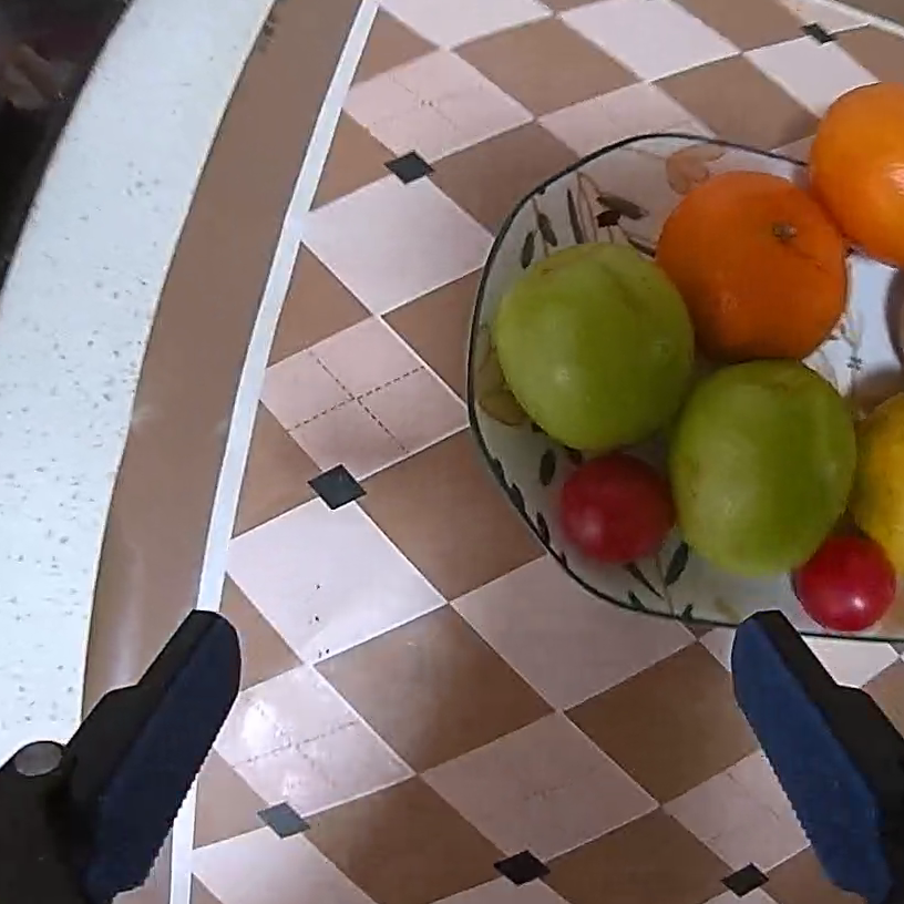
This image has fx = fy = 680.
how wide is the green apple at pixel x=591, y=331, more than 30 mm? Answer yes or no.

Yes

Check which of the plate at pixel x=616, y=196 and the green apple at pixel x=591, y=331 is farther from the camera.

The plate

